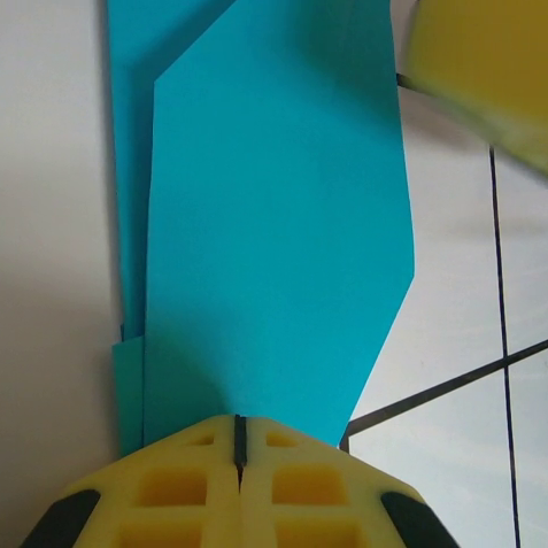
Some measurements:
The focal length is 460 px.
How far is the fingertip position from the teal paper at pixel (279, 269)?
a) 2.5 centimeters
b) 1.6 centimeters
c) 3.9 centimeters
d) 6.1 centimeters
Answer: c) 3.9 centimeters
